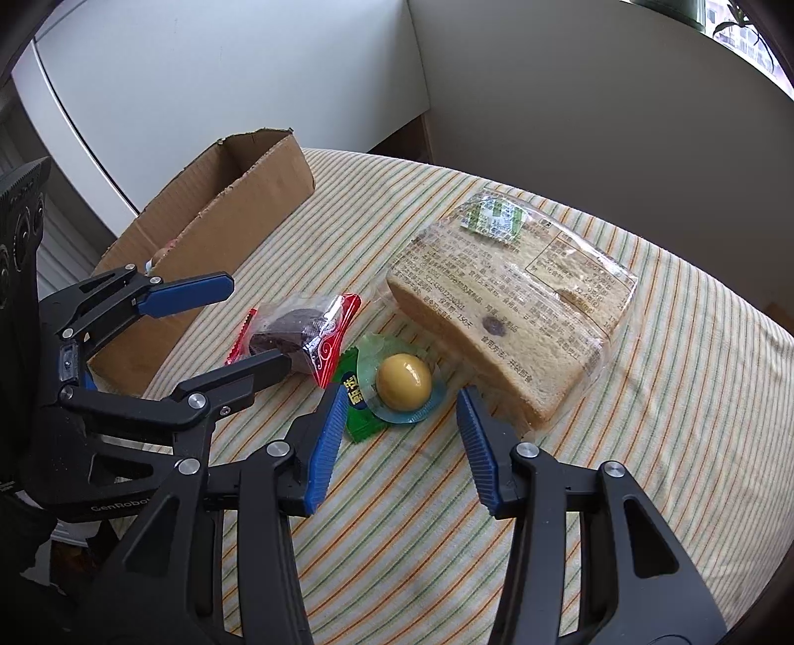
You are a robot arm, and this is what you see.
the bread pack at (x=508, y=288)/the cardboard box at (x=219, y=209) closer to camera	The bread pack
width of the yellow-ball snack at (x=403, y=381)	0.026 m
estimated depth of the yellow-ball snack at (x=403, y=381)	0.133 m
